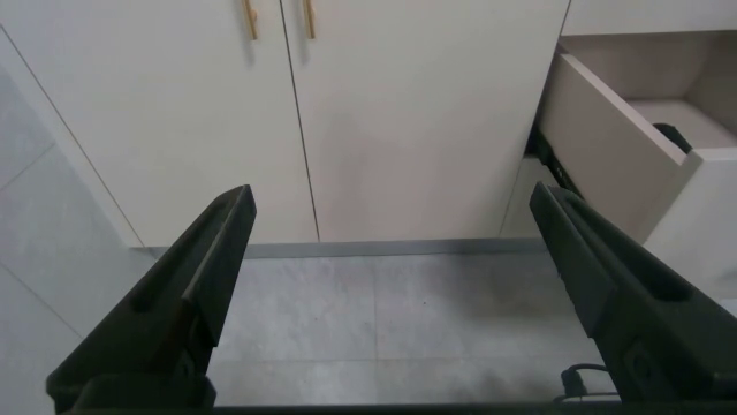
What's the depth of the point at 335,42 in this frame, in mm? 554 mm.
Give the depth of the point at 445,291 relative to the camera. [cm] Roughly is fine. 87 cm.
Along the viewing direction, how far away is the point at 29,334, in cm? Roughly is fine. 57 cm.
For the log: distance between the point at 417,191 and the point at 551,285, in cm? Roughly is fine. 41 cm.
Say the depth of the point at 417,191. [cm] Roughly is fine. 76 cm.
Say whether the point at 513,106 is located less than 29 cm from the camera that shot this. No.
